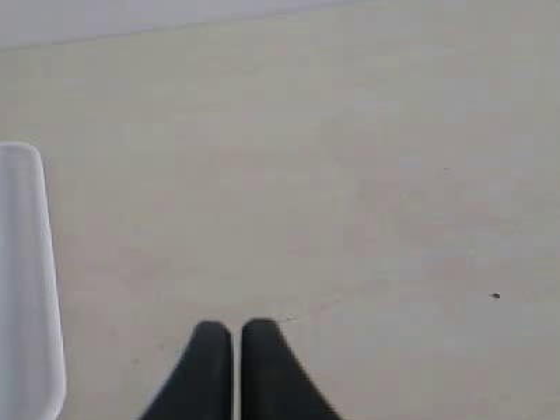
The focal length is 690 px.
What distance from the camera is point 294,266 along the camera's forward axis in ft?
1.220

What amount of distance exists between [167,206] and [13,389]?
0.477 ft

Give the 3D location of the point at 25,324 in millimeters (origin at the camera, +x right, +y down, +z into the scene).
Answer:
(-129, 58, 348)

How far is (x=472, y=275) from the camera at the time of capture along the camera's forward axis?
0.360 metres

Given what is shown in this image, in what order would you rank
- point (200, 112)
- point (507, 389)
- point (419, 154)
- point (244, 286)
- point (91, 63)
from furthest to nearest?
point (91, 63)
point (200, 112)
point (419, 154)
point (244, 286)
point (507, 389)

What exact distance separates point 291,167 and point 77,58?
0.878ft

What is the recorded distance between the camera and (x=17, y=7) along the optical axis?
1.960 feet

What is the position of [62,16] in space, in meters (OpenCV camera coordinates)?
(-0.196, -0.175, 0.609)

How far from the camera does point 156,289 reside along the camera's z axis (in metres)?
0.364

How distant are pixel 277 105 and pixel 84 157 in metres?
0.146

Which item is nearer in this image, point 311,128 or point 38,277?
point 38,277

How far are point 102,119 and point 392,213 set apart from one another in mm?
237

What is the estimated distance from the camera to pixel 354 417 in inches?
11.67

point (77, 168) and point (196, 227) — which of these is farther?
point (77, 168)

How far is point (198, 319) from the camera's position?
13.57 inches

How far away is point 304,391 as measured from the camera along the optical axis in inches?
3.64

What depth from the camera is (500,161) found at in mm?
437

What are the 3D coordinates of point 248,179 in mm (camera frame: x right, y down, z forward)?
(-20, -19, 439)

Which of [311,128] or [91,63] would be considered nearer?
[311,128]

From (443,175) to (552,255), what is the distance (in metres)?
0.086

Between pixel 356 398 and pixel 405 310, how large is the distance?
2.29 inches

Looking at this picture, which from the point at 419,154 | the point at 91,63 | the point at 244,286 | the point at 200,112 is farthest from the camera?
the point at 91,63

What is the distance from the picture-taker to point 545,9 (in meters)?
0.616
